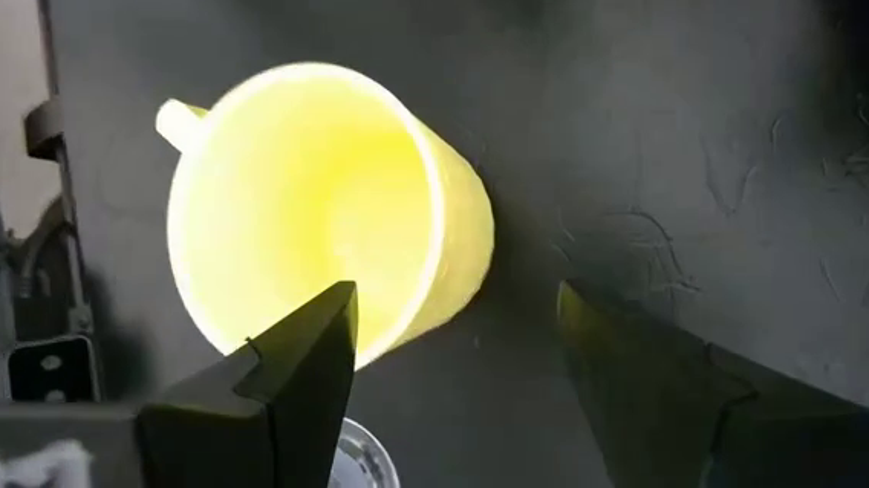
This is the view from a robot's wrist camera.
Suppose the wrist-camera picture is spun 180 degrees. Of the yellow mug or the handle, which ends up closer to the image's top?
The yellow mug
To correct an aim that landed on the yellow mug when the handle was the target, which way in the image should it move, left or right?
Left
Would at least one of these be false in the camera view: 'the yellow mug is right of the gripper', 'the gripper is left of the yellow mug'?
Yes
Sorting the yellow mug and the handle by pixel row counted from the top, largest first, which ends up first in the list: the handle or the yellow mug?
The yellow mug
